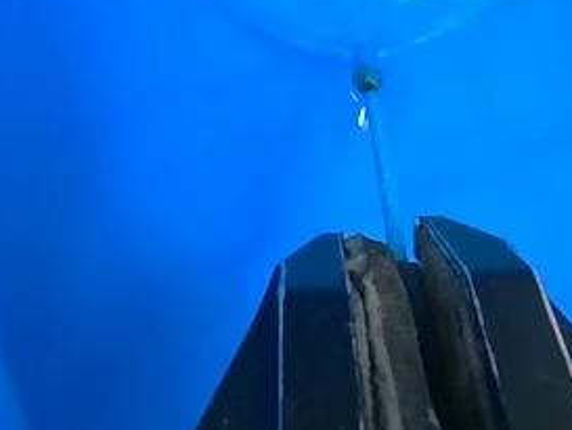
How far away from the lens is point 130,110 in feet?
0.515

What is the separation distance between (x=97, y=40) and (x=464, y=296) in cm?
11.0

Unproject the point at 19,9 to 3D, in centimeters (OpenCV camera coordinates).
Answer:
(-5.0, -3.9, 15.8)

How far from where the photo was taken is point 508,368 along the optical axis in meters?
0.063

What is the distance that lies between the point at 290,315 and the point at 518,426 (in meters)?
0.021

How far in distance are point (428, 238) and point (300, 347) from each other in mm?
22

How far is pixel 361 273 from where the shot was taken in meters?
0.080

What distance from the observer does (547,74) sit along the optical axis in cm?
17.2

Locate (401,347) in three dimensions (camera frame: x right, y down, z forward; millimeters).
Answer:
(10, 11, 71)

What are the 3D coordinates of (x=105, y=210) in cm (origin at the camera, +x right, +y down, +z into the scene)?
(-3.2, -0.1, 15.0)

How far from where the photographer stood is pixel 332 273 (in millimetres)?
76

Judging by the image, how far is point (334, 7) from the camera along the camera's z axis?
167 mm

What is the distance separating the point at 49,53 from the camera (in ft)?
0.515

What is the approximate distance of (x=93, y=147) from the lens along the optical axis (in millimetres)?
153

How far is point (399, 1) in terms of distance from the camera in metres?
0.170
